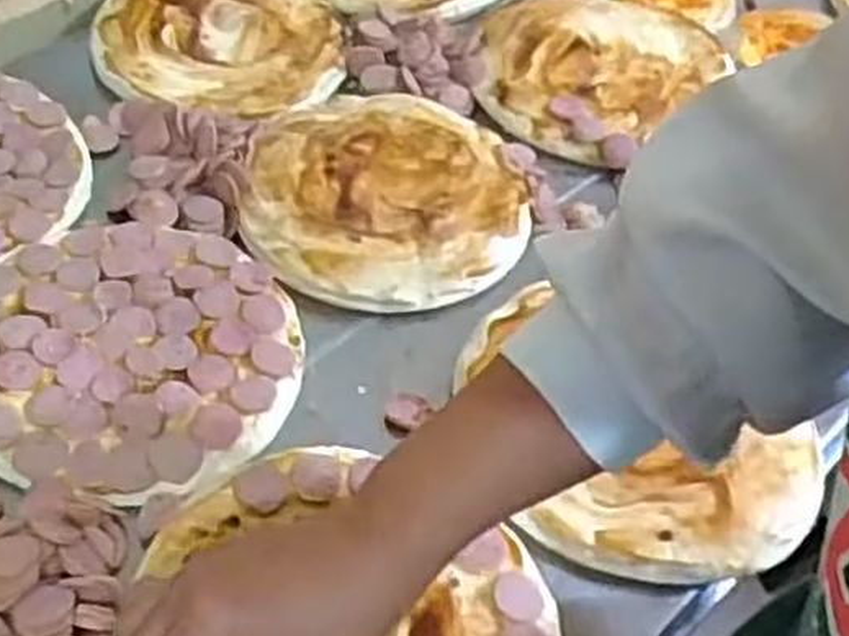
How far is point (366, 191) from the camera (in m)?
0.71
